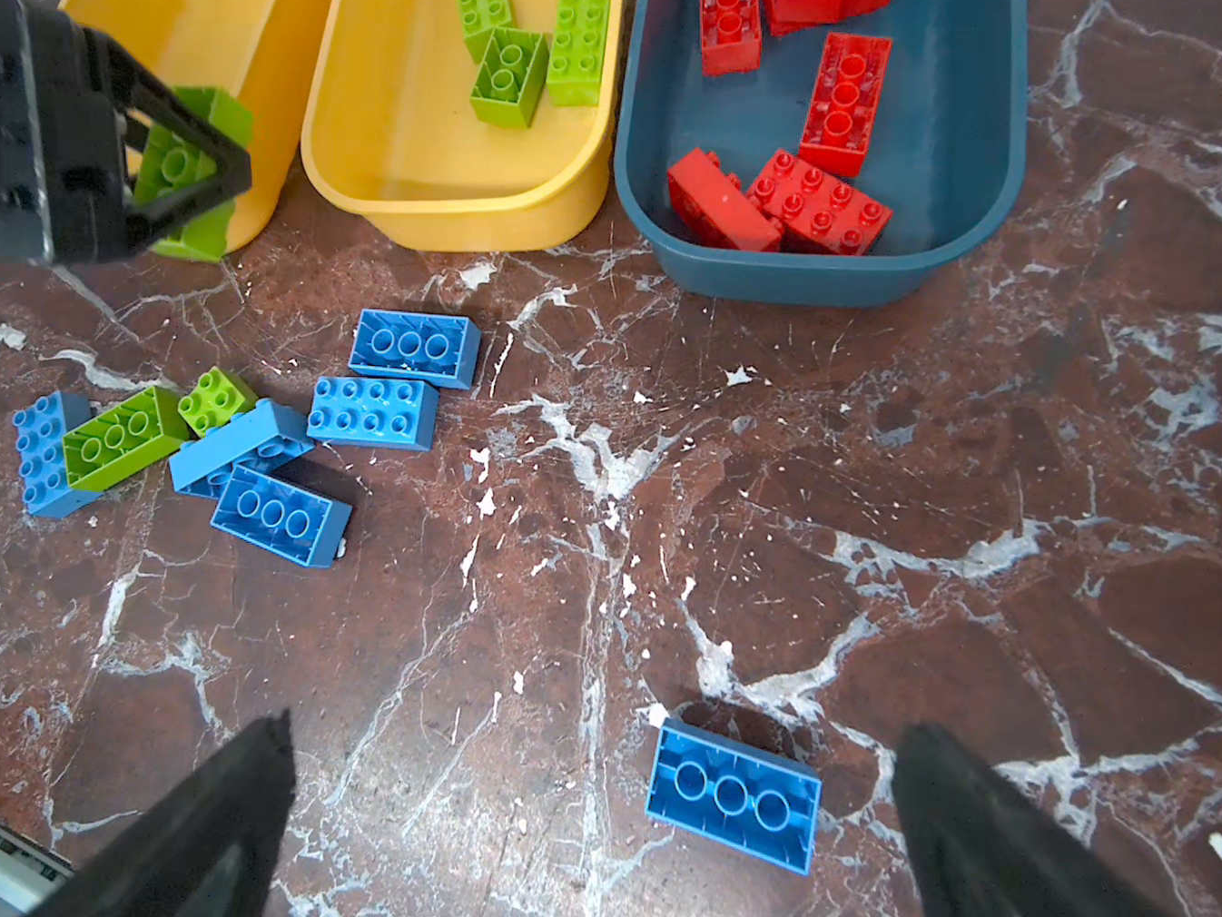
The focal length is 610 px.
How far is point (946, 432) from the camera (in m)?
0.28
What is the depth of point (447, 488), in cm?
32.6
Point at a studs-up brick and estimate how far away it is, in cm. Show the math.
Position in the image: (834, 221)
Edges: (754, 182), (872, 245)
Apparent size = √((872 − 754)² + (245 − 182)²) = 134 px
True size ≈ 6.3 cm
Depth = focal length × true size / apparent size = 610 × 6.3 / 134 = 28.7 cm
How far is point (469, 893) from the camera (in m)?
0.27
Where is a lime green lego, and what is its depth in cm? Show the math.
Position in the image: (138, 429)
Edges: (67, 470), (177, 411)
Apparent size = √((177 − 67)² + (470 − 411)²) = 125 px
True size ≈ 7.4 cm
Depth = focal length × true size / apparent size = 610 × 7.4 / 125 = 36.1 cm
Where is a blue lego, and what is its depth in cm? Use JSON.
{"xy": [725, 789], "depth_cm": 25.1}
